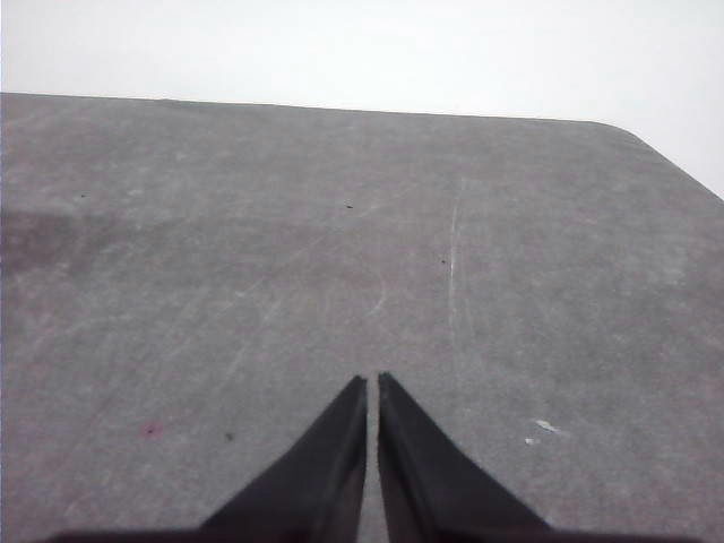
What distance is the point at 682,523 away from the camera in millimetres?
221

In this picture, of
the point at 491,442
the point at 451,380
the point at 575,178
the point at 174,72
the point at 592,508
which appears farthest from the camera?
the point at 174,72

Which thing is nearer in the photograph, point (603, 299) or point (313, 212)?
point (603, 299)

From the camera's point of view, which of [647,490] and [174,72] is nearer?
[647,490]

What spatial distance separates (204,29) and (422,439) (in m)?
0.678

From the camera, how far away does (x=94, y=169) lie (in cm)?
48.1

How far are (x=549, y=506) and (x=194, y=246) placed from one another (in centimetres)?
28.9

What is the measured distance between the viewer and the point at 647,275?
389 millimetres

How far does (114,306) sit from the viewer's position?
31.8 centimetres

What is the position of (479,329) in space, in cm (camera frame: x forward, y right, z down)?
(32.2, 6.8, 3.8)

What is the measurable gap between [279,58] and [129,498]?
582mm

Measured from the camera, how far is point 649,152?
62.9 cm

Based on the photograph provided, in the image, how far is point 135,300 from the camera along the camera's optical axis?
1.064ft

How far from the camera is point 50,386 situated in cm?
26.1

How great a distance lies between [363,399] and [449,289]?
253 mm

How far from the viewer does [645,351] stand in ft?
1.033

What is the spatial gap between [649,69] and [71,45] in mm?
743

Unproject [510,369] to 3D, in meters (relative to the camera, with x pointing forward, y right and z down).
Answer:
(0.294, 0.080, 0.057)

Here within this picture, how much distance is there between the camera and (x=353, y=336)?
0.309m

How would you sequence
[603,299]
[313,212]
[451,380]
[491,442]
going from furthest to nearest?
[313,212] > [603,299] > [451,380] > [491,442]

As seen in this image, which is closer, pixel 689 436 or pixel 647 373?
pixel 689 436

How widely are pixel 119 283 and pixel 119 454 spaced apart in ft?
0.456

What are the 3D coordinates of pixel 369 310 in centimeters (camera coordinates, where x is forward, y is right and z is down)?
(33.2, -0.2, 2.6)
